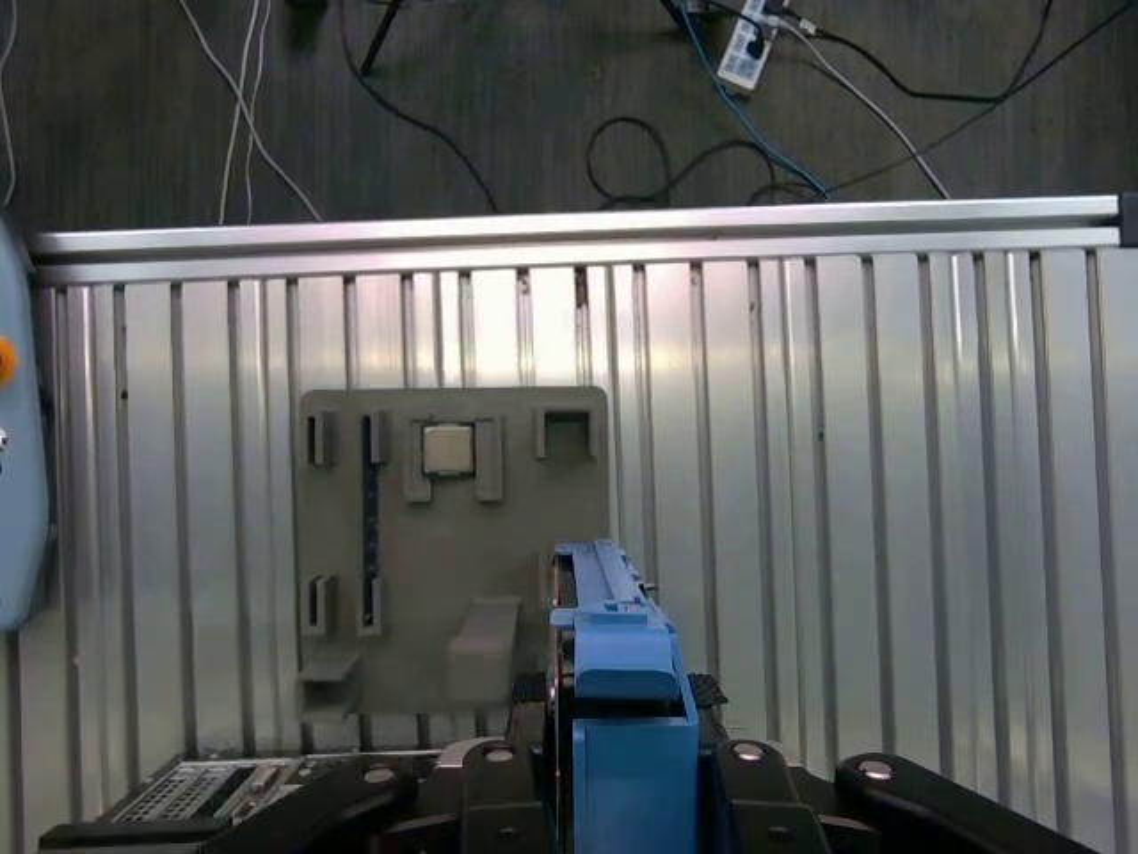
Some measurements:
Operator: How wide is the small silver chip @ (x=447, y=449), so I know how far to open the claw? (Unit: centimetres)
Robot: 3.3 cm
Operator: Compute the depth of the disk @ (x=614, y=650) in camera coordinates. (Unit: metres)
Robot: 0.128 m
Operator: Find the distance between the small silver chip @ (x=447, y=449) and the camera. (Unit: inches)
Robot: 18.4 in
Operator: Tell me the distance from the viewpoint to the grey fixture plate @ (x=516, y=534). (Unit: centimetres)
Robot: 47.4 cm
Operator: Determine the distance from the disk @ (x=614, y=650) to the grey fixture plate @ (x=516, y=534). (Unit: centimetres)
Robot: 35.0 cm
